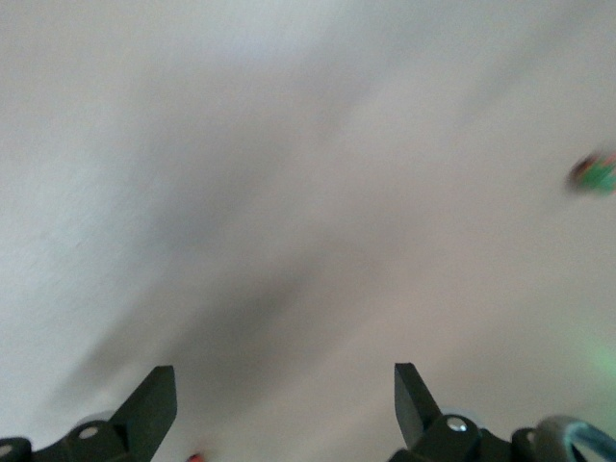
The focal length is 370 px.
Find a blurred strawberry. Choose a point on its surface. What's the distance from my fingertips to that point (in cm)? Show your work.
Where the fingertips would meet: pixel (285, 368), depth ≈ 16.4 cm
Blurred strawberry: pixel (592, 173), depth ≈ 30.5 cm
Forward = object depth - fingertip depth = 30.5 - 16.4 = 14.1 cm
Right of the fingertips ≈ 24.4 cm
Down from the fingertips ≈ -10.8 cm
Straight-line distance = sqrt(forward^2 + right^2 + down^2) = sqrt(14.1^2 + 24.4^2 + (-10.8)^2) = 30.2 cm
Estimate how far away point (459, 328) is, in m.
0.380
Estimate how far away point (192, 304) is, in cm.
32.6
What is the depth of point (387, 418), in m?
0.435
